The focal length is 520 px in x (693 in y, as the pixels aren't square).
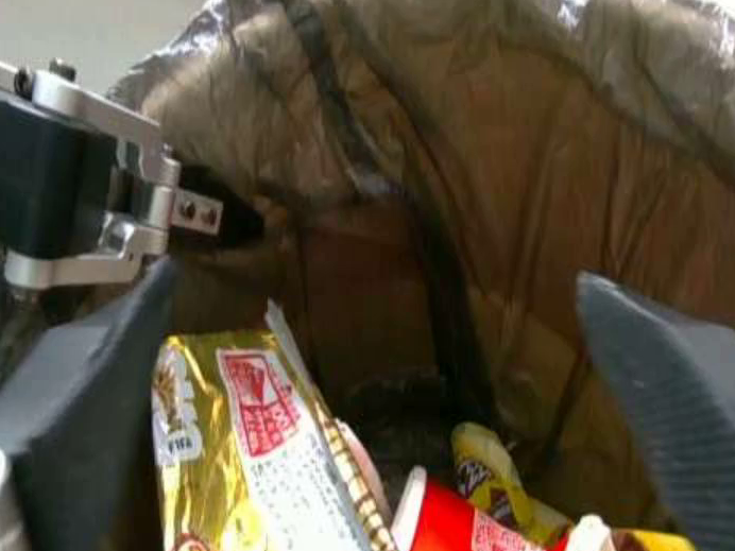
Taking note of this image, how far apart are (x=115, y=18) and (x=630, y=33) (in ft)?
0.857

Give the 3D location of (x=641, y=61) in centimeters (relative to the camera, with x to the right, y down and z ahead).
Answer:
(9.1, -5.3, 17.9)

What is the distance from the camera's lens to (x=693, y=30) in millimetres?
168

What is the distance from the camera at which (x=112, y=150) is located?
0.484ft

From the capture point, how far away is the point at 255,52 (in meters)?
0.189

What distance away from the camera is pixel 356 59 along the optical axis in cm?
20.5

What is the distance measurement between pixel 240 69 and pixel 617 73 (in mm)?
131

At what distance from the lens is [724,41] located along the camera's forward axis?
6.51 inches

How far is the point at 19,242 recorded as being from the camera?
127mm

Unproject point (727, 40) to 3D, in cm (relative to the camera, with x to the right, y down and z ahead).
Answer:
(10.9, -5.3, 16.5)

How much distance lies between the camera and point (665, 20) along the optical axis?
0.172m

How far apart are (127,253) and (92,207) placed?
0.068ft

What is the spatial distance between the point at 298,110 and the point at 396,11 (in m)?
0.049

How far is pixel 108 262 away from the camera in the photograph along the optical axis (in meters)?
0.155
